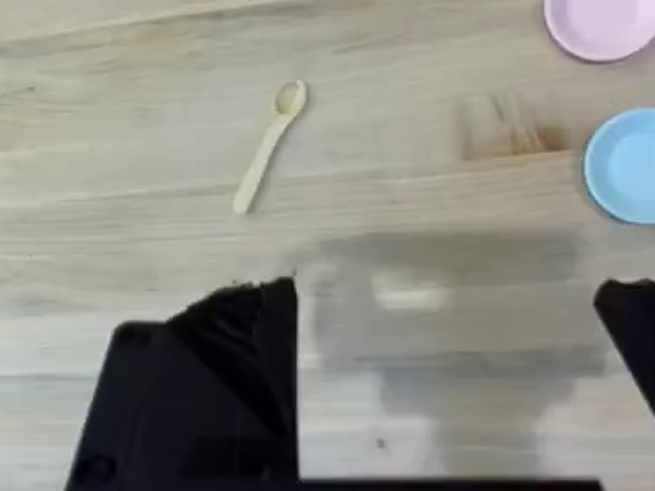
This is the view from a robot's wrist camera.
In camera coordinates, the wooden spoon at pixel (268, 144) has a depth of 50.2 centimetres.
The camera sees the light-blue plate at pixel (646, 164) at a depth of 46.3 centimetres.
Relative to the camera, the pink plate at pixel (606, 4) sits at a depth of 47.1 centimetres.
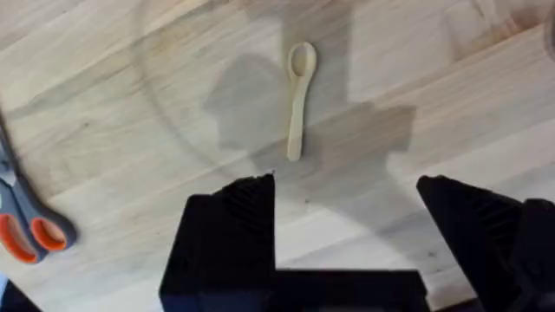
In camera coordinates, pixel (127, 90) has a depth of 29.6 centimetres.
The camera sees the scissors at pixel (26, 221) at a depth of 33.9 centimetres.
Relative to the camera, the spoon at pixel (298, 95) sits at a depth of 29.3 centimetres.
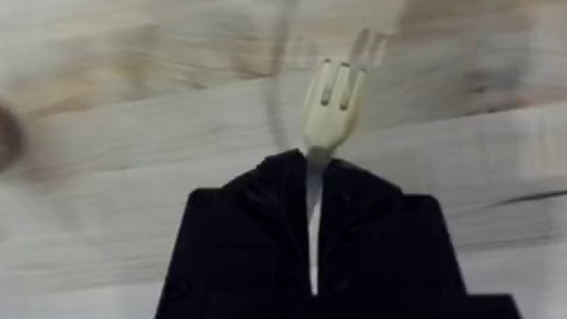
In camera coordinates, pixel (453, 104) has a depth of 26.4 centimetres.
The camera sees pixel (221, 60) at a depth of 28.0 centimetres.
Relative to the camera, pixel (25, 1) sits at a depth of 28.8 centimetres.
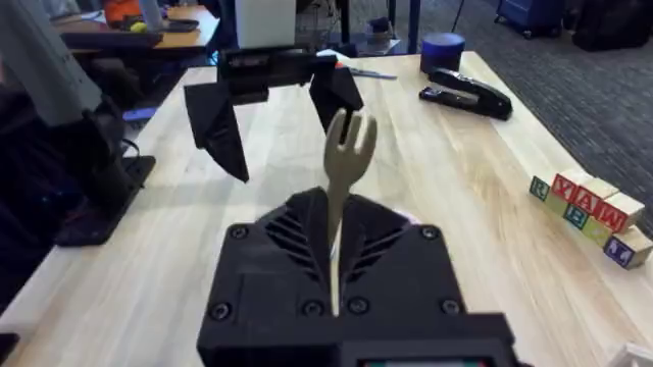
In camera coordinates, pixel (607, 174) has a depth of 192.0 centimetres.
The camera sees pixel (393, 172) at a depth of 59.3 centimetres.
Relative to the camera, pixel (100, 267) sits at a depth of 46.9 centimetres.
